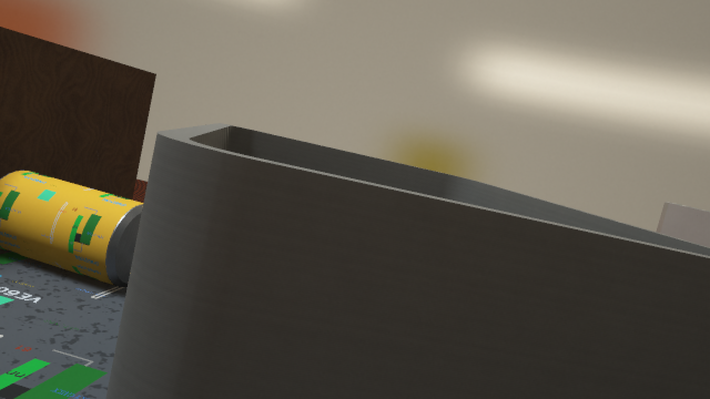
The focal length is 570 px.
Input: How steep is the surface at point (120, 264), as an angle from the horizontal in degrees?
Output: 89
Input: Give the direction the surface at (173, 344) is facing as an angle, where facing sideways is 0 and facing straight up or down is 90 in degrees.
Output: 0
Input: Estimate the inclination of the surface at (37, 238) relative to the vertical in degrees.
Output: 13
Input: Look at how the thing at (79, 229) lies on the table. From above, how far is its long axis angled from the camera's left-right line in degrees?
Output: 14
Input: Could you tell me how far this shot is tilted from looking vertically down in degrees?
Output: 84
